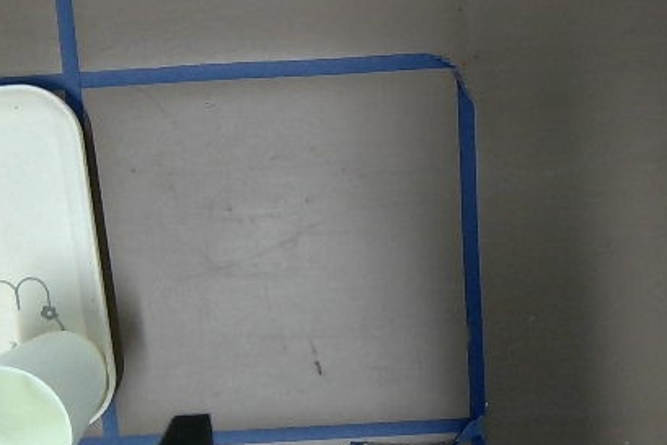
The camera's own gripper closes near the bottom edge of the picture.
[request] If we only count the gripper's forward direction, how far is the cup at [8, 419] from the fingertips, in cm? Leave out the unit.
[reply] 28.6
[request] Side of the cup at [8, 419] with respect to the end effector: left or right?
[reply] left
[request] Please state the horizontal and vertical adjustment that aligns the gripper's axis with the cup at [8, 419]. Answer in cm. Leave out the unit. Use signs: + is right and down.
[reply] (-24.9, 13.6)
